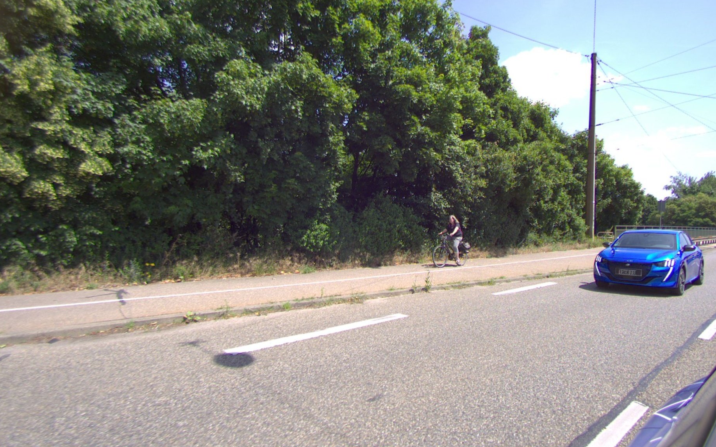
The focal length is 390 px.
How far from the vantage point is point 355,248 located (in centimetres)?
1238

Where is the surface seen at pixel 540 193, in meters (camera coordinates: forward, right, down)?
(19.20, 9.02, -1.41)

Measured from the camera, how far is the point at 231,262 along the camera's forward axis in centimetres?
1038

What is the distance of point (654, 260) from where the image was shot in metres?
8.73

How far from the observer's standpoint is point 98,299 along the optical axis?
692cm

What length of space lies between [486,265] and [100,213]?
36.8ft

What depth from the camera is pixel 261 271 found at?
33.8 ft

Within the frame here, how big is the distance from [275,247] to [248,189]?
75.5 inches

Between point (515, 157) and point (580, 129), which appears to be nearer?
point (515, 157)

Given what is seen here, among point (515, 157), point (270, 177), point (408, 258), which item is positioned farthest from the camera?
point (515, 157)

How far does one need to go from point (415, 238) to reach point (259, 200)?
5.96 metres

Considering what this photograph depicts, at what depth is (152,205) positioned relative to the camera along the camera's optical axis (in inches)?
364

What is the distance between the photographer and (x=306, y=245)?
11289 mm

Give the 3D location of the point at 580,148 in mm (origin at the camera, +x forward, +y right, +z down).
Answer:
(26980, 15394, -4971)

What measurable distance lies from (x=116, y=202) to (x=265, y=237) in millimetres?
3824

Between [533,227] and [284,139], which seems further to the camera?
[533,227]

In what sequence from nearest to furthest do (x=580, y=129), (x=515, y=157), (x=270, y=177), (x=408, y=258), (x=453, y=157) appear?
(x=270, y=177)
(x=408, y=258)
(x=453, y=157)
(x=515, y=157)
(x=580, y=129)

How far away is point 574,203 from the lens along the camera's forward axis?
27.0 m

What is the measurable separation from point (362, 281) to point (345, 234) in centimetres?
289

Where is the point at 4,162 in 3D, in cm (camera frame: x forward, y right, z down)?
(725, -667, -110)

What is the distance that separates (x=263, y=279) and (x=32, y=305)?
14.2 ft

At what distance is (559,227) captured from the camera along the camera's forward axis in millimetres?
26018

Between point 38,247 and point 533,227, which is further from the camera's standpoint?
point 533,227
